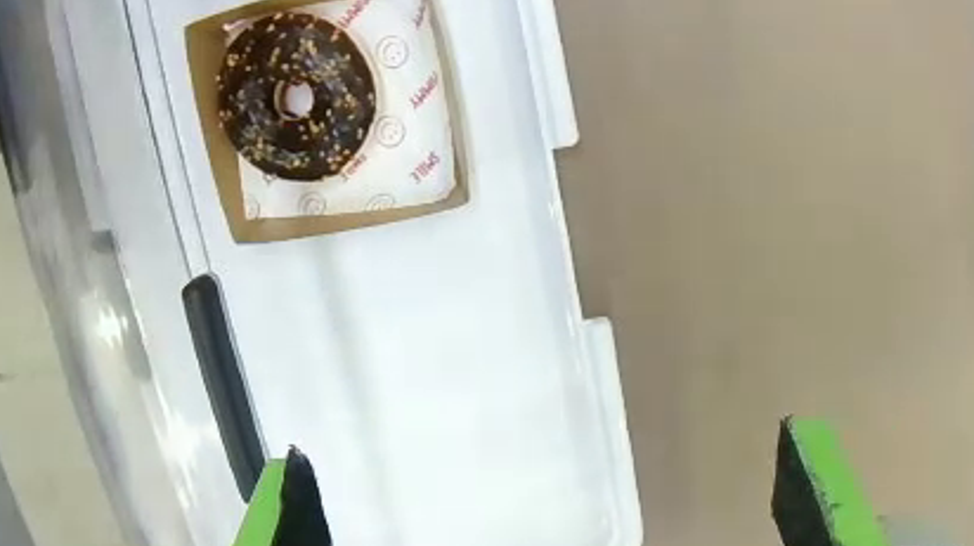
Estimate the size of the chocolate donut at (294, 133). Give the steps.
Physical size: about 9.4 cm
Opposite edges: (296, 13), (296, 180)
Apparent size = 180 - 13 = 167 px
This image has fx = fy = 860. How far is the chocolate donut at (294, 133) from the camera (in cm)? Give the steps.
Distance from the camera = focal length * physical size / apparent size = 860 * 9.4 / 167 = 48.4 cm
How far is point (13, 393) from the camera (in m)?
1.670
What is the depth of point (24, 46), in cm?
48.2
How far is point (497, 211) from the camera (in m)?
0.480
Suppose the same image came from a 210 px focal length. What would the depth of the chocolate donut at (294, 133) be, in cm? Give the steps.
Distance from the camera = focal length * physical size / apparent size = 210 * 9.4 / 167 = 11.8 cm
